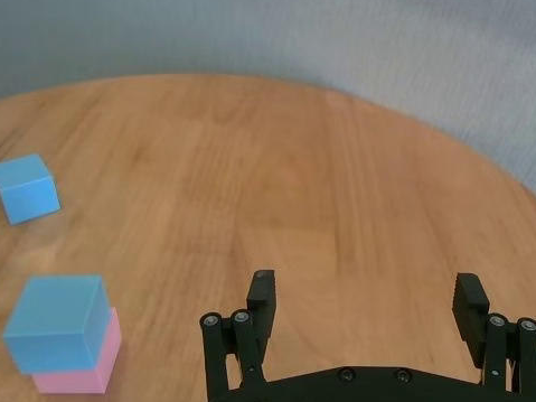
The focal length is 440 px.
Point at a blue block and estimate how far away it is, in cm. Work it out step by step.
Position in the image: (55, 332)
Endpoints: (57, 276), (57, 371)
Apparent size = 371 - 276 = 95 px
True size ≈ 4.1 cm
Depth = focal length · true size / apparent size = 440 · 4.1 / 95 = 19.0 cm
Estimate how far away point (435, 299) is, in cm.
30.5
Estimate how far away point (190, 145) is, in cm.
39.7
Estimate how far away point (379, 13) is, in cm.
47.5
